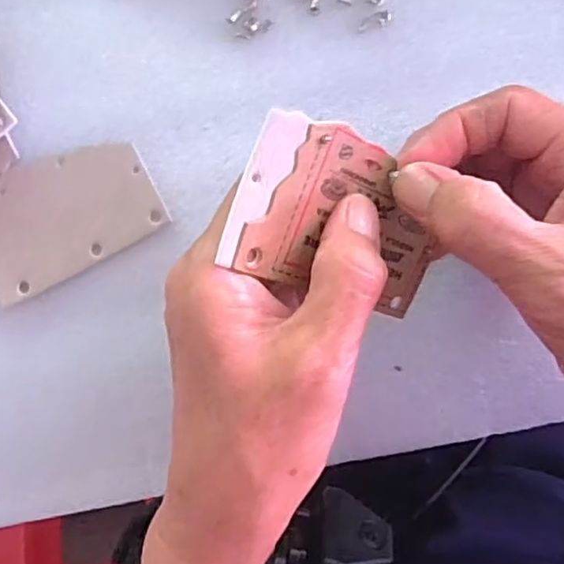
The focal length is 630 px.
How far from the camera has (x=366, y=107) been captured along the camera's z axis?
27.4 cm

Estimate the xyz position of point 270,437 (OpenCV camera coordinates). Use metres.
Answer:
(-0.003, 0.045, 0.188)

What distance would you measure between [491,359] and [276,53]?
6.54 inches

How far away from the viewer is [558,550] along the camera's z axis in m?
0.312

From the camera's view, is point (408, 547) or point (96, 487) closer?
point (96, 487)

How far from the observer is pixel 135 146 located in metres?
0.283

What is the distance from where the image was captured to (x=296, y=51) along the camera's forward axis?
0.898ft

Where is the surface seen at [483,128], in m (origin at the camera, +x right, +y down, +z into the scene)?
(0.069, -0.053, 0.205)

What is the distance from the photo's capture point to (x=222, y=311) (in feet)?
0.626

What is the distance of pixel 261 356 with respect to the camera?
0.191m

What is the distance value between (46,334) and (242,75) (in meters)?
0.147

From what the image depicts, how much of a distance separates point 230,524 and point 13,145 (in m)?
0.196

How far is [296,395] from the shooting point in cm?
18.6

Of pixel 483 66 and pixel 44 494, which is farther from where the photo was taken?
pixel 44 494

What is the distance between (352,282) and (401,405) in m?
0.112

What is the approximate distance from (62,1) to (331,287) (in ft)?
0.644

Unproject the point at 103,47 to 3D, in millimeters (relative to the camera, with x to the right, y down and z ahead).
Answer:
(-81, -108, 283)

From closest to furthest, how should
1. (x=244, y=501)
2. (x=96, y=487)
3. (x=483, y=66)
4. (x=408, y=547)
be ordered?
(x=244, y=501) < (x=483, y=66) < (x=96, y=487) < (x=408, y=547)

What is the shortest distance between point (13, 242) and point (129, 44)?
0.104 m

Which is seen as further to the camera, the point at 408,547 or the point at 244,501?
the point at 408,547

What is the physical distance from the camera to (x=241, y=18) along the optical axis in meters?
0.274

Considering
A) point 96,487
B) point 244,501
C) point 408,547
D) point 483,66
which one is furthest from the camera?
point 408,547

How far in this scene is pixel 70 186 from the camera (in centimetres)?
28.7
